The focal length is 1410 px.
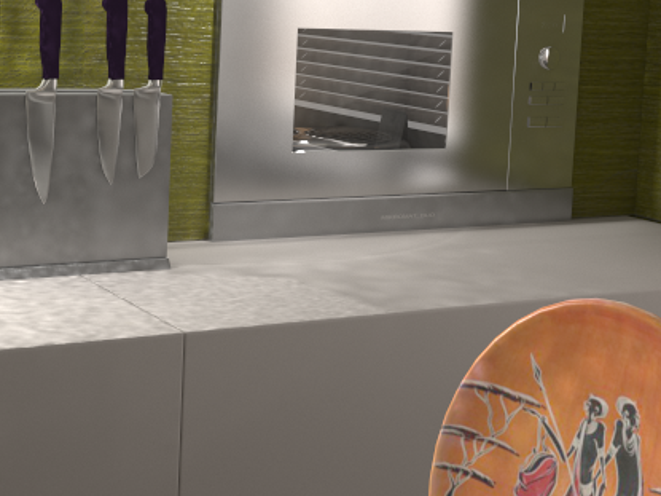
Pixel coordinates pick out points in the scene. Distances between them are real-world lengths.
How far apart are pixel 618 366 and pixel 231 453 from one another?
3.17ft

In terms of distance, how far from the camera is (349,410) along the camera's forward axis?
1.63 metres

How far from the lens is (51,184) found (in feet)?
5.64

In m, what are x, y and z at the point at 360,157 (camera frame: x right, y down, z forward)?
(0.05, -0.14, 2.11)

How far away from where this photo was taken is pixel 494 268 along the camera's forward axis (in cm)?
192

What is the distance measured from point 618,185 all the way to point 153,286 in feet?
3.30

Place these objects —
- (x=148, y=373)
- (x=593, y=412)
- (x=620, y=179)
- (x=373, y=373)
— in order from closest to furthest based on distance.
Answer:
1. (x=593, y=412)
2. (x=148, y=373)
3. (x=373, y=373)
4. (x=620, y=179)

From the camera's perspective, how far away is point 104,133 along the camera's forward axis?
5.71 feet

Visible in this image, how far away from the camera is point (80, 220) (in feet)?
5.73

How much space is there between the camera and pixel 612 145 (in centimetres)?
239

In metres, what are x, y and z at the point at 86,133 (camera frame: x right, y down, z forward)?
(-0.30, -0.14, 1.73)

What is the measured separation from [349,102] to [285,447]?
0.66m

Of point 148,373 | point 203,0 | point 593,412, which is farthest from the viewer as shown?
point 203,0

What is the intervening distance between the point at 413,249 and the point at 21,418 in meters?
0.76

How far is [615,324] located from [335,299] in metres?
1.06

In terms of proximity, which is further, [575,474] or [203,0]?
[203,0]

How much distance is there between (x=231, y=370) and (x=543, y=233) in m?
0.82

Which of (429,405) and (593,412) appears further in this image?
(429,405)

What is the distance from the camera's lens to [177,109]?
76.9 inches

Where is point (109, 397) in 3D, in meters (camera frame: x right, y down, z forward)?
(-0.23, 0.15, 1.46)

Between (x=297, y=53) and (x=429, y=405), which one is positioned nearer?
(x=429, y=405)

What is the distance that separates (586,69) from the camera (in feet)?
7.64

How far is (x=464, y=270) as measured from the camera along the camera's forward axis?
190 centimetres
